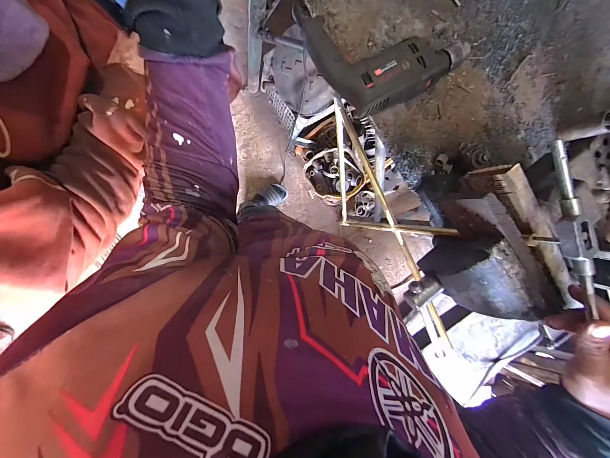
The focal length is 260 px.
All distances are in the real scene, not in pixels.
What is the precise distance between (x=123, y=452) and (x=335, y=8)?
0.598 m

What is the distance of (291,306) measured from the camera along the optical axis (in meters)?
0.200

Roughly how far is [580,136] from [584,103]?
10.8 cm

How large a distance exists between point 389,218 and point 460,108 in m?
0.255

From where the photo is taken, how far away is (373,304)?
0.997 feet

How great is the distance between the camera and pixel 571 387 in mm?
276

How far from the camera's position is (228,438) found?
0.122m

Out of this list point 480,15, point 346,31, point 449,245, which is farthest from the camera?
point 480,15

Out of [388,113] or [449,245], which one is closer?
[449,245]

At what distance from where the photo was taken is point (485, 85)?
516 mm

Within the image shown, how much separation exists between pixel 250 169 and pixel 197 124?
1.077m

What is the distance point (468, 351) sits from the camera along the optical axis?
4.010 ft

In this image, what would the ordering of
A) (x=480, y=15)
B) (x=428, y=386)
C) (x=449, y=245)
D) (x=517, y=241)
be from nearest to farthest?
1. (x=428, y=386)
2. (x=517, y=241)
3. (x=449, y=245)
4. (x=480, y=15)

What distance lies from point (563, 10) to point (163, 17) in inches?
30.55

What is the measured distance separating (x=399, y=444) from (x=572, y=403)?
0.275 meters

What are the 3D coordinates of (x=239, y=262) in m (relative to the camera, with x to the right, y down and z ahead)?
(-0.059, 0.030, 0.230)

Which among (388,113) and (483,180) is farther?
(388,113)

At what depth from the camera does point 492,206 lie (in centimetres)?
29.3

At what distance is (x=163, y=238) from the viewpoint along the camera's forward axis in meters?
0.212

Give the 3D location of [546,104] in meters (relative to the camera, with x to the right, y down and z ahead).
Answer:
(0.513, -0.264, 0.548)

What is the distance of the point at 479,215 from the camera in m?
0.317

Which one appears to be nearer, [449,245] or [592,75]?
[449,245]

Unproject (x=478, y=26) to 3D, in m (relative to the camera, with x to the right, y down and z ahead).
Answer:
(0.338, -0.395, 0.501)
